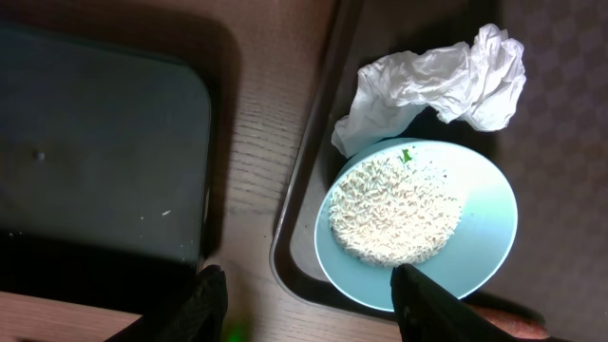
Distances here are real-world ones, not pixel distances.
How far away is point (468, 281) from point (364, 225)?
0.08 meters

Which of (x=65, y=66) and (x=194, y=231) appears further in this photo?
(x=194, y=231)

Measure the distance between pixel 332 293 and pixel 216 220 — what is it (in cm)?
11.4

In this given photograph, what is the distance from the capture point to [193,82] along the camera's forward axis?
0.654 feet

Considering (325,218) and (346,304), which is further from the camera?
(346,304)

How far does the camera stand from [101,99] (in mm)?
206

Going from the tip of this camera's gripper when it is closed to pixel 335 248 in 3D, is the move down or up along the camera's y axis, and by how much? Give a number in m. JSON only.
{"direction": "down", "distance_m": 0.020}

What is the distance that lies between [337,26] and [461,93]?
82 millimetres

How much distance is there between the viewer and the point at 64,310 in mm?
282

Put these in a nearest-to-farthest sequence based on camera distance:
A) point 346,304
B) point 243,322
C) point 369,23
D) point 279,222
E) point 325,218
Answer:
1. point 369,23
2. point 325,218
3. point 279,222
4. point 346,304
5. point 243,322

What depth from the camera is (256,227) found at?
0.801 ft

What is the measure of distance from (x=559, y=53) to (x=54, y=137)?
340mm

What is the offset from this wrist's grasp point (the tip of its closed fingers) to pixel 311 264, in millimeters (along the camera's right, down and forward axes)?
(5, 43, 159)

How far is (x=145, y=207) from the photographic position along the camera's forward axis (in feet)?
0.78

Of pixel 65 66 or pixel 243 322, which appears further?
pixel 243 322

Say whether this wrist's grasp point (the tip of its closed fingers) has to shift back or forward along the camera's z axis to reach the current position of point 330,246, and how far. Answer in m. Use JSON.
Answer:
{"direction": "forward", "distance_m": 0.116}

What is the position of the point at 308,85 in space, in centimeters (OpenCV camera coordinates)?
(0.1, -5.6, 20.1)

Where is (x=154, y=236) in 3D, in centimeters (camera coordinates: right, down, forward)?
(-12.2, 5.2, 24.7)

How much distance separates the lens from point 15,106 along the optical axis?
21.1cm

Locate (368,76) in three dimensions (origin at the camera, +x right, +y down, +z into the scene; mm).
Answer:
(37, -57, 186)

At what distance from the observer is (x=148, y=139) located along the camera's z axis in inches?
8.49

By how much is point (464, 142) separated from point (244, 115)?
15.1 centimetres

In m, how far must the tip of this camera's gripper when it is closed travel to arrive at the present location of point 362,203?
0.12

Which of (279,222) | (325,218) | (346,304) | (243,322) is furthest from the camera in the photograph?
(243,322)

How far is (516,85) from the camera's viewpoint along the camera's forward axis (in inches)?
6.22

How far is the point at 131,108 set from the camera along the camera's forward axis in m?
0.21

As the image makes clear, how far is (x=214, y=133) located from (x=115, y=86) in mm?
70
